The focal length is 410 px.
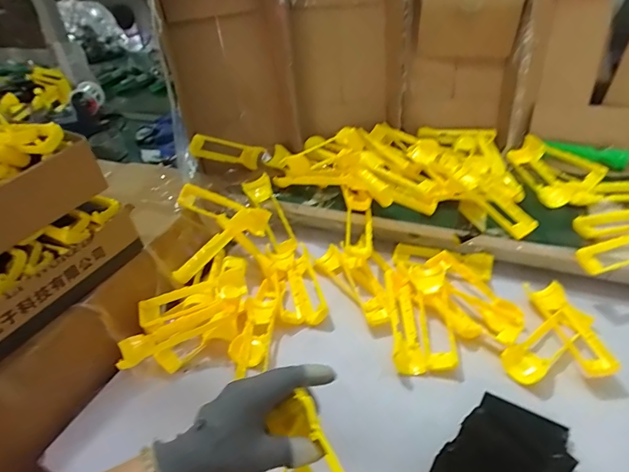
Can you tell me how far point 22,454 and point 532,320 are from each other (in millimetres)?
706

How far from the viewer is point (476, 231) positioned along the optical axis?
0.693 m

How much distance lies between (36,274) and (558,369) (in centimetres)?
68.0

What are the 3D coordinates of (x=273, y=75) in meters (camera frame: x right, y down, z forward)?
(-0.091, -0.355, 0.908)

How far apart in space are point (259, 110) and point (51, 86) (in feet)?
2.791

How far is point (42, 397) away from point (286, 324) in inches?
12.95

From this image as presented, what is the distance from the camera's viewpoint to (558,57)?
0.831m

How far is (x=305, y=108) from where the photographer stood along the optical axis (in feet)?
3.144

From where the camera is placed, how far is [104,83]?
1.626 meters

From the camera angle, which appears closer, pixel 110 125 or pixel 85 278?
pixel 85 278

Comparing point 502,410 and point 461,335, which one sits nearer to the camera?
point 502,410

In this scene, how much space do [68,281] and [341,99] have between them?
2.265 ft

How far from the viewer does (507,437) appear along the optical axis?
0.454m

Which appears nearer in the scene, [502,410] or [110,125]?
[502,410]

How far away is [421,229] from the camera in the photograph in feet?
2.372

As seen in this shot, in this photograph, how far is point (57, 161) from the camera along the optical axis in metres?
0.516

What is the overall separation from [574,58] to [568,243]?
425 millimetres

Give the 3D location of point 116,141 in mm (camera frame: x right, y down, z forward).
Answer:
(-488, -233, 1013)

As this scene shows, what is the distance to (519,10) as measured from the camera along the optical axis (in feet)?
2.726

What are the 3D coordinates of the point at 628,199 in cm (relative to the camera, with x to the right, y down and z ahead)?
(54.9, -6.5, 71.9)

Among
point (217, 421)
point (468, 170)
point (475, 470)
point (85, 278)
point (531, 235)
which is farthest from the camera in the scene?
point (468, 170)

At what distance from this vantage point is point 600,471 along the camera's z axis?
1.482ft

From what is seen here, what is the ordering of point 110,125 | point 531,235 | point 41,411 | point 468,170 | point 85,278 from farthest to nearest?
1. point 110,125
2. point 468,170
3. point 531,235
4. point 85,278
5. point 41,411
